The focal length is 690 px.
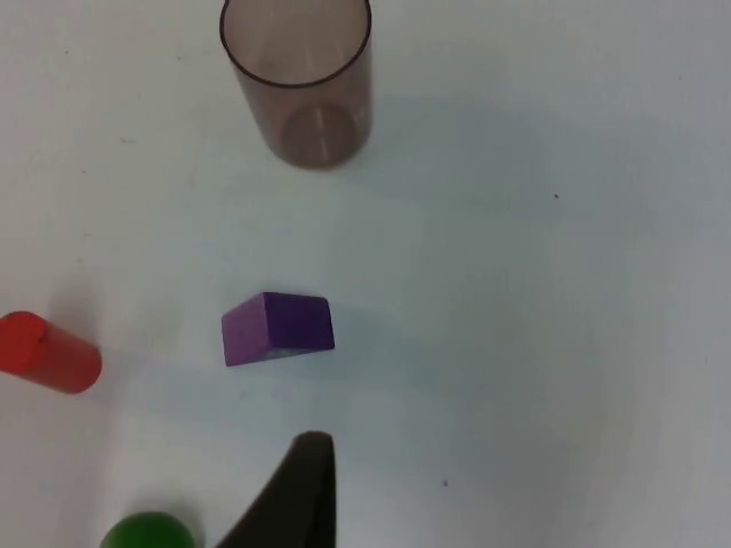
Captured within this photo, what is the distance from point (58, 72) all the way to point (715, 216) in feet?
1.28

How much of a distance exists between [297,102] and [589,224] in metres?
0.17

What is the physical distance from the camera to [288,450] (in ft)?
1.15

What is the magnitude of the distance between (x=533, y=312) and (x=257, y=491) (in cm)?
17.0

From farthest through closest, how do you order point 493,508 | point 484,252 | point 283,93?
point 484,252, point 493,508, point 283,93

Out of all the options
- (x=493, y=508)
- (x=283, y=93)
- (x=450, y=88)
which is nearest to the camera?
(x=283, y=93)

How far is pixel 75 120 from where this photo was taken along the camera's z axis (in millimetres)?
418

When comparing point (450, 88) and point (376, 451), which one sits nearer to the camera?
point (376, 451)

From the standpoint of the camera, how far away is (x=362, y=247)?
386mm

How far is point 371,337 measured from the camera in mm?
370

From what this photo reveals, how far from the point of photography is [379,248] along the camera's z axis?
385 mm

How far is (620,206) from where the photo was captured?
386mm

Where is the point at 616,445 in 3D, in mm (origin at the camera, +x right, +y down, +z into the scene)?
(125, 75, 348)

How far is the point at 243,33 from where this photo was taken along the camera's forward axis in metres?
0.34

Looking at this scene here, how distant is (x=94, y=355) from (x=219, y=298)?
7.0 centimetres

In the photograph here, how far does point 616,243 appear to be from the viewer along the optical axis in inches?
14.93

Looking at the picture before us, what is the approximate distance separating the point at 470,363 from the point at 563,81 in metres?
0.18

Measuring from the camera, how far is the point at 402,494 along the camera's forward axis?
0.34 metres

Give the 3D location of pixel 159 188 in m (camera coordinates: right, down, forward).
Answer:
(-0.118, -0.060, 0.402)

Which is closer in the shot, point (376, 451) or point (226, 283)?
point (376, 451)

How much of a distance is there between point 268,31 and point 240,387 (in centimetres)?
18.4

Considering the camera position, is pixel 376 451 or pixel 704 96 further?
pixel 704 96

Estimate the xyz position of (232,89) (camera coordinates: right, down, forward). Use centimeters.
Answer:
(-7.9, -12.3, 42.0)
